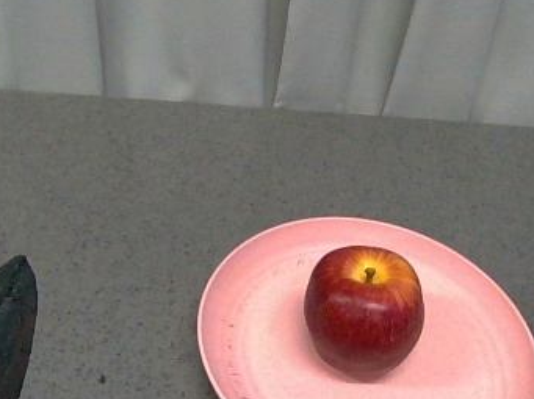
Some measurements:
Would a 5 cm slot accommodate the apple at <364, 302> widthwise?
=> No
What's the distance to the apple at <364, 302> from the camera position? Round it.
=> I'd say 0.38 m.
